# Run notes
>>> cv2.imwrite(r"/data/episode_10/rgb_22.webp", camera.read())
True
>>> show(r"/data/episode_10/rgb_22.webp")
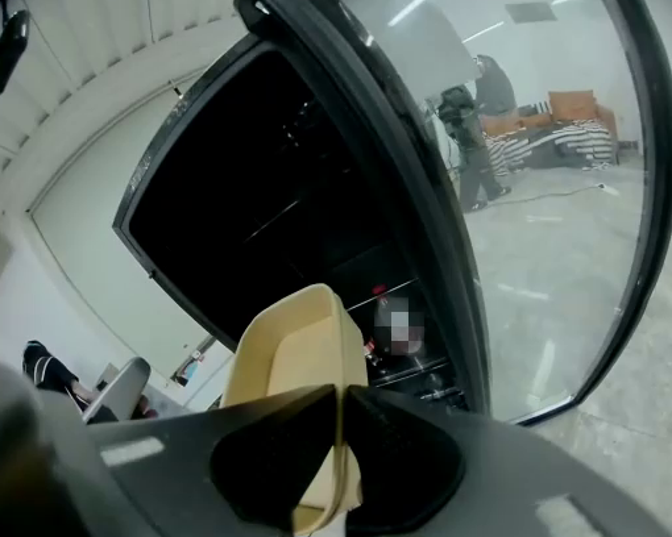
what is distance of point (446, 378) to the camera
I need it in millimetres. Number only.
545
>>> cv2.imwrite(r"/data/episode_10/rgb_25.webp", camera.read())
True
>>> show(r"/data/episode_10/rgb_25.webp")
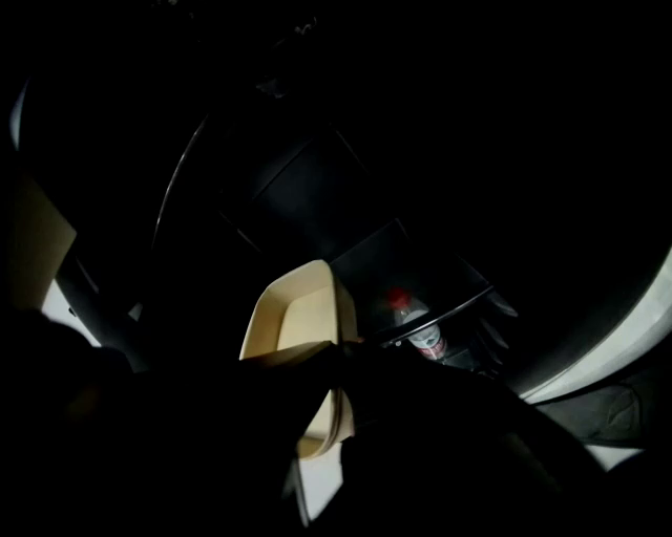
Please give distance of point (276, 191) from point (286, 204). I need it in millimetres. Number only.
29
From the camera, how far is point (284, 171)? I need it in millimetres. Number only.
243
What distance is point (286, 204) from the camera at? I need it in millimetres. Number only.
276
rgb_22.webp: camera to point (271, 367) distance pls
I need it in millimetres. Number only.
185
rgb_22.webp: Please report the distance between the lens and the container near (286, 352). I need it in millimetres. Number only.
185
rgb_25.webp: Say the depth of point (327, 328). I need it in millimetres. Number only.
157
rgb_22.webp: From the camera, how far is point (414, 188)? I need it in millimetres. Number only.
120
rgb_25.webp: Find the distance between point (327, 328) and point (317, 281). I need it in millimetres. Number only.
54
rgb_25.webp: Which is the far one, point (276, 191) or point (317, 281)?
point (276, 191)
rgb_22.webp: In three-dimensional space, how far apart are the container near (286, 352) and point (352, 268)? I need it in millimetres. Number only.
398
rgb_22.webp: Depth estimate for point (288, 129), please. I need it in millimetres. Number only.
212
